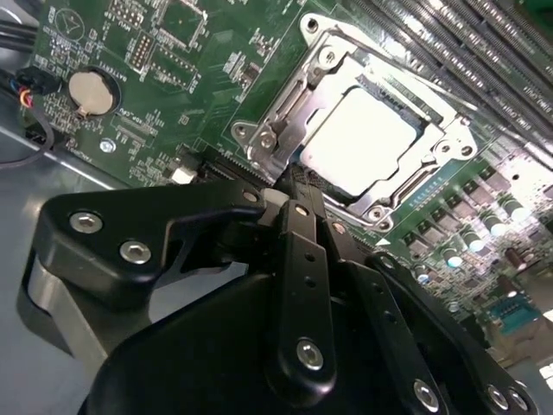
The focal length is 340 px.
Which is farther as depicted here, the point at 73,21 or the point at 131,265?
the point at 73,21

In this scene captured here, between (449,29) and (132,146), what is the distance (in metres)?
0.153

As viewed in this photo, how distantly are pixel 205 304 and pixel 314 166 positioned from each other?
0.108 m

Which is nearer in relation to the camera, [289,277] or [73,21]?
[289,277]

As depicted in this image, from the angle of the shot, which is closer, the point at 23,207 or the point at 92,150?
the point at 23,207

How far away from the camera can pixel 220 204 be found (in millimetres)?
100

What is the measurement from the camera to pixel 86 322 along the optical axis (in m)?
0.064

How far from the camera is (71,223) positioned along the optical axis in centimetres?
6.9

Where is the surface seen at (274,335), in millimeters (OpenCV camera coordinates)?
(0, 25, 65)

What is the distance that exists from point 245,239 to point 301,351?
0.051 metres

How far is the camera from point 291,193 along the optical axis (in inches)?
5.37

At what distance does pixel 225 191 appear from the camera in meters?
0.106

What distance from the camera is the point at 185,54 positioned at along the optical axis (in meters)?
0.149

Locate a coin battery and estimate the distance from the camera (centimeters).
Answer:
(92, 92), 15.4 centimeters

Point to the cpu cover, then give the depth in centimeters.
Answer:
(285, 107), 15.3 centimeters

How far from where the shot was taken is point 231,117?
163 millimetres

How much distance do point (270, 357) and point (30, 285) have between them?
55 millimetres

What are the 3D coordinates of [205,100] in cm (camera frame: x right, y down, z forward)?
(-3.2, -4.9, 15.9)

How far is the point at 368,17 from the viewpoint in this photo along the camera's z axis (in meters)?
0.135
